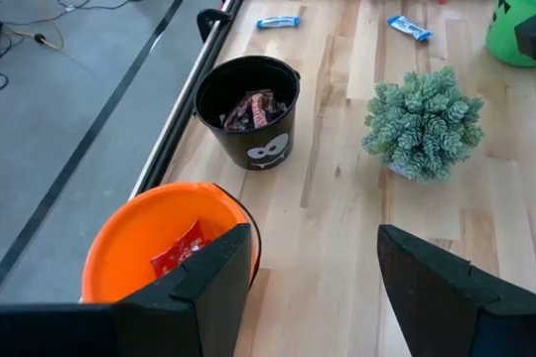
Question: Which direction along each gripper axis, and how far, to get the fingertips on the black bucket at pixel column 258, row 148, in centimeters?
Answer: Left by 5.0 centimeters, down by 5.3 centimeters, forward by 33.6 centimeters.

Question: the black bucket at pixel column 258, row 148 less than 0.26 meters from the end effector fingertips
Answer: No.

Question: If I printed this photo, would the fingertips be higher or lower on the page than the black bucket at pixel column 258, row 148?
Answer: Lower.

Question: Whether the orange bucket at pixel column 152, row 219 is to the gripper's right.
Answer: No.

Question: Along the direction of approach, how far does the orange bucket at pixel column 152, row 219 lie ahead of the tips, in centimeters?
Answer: Approx. 23.2 centimeters.

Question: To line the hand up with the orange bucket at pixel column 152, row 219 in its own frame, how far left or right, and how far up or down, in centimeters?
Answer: Left by 16.4 centimeters, down by 11.0 centimeters.

